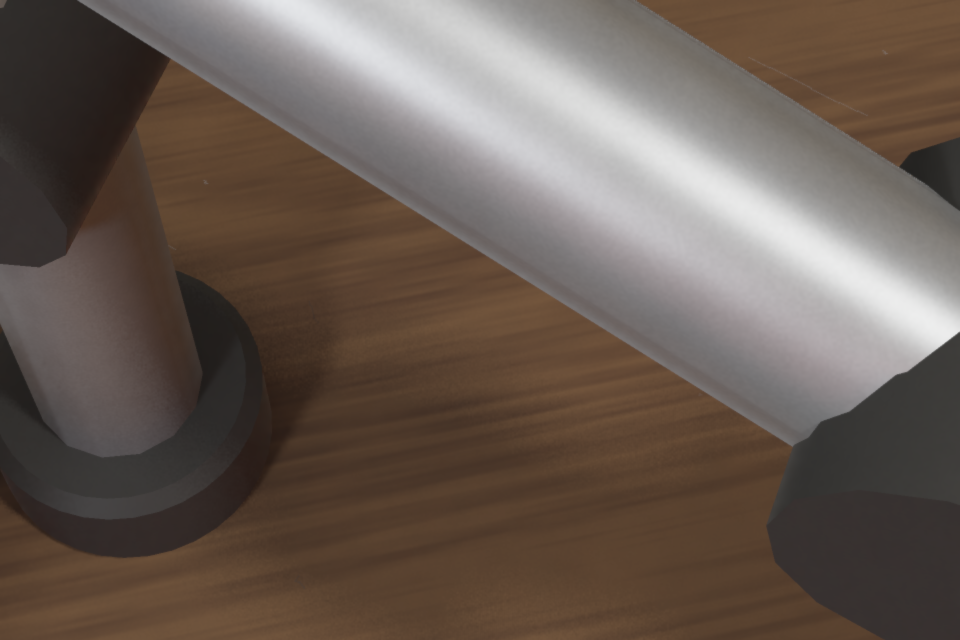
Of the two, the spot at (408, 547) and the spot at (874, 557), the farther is the spot at (408, 547).
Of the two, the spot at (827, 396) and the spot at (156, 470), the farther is the spot at (156, 470).
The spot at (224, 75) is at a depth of thirty centimetres.
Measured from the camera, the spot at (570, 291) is thirty-one centimetres away.
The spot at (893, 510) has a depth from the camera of twenty-nine centimetres.
